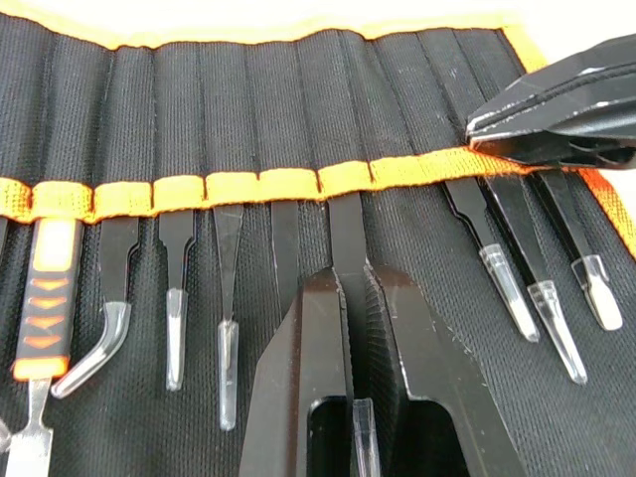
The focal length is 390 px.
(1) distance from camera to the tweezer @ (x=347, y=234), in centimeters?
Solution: It's roughly 10.6 centimetres from the lens.
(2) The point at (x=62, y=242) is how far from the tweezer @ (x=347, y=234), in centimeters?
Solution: 7.4 centimetres
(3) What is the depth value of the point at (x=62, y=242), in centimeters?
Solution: I'd estimate 9.9 centimetres.
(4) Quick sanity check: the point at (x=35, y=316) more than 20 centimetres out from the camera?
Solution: Nope.
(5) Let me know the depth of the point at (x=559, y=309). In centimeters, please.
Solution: The point at (x=559, y=309) sits about 10.3 centimetres away.
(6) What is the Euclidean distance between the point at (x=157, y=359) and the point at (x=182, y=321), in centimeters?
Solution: Around 1.0 centimetres, point to point.
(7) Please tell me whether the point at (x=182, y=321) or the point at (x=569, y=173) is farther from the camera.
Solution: The point at (x=569, y=173).
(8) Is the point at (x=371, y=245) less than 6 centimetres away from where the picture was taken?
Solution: Nope.
